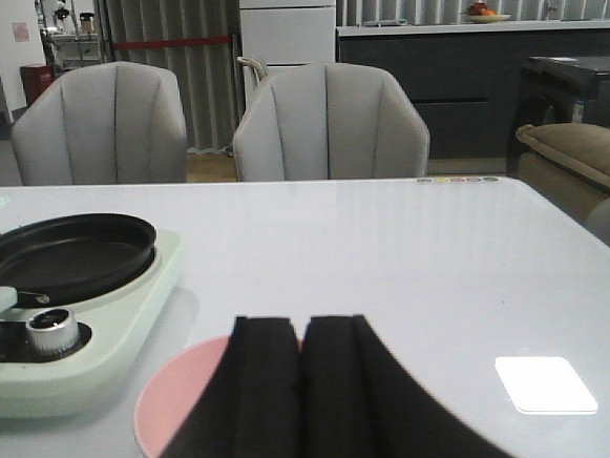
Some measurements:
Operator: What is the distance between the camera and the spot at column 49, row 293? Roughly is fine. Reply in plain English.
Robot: Roughly 0.42 m from the viewpoint.
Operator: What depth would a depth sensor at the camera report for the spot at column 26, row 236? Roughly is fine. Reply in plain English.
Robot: Estimated at 0.53 m.
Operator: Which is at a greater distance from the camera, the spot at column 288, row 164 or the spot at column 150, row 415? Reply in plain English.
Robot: Probably the spot at column 288, row 164.
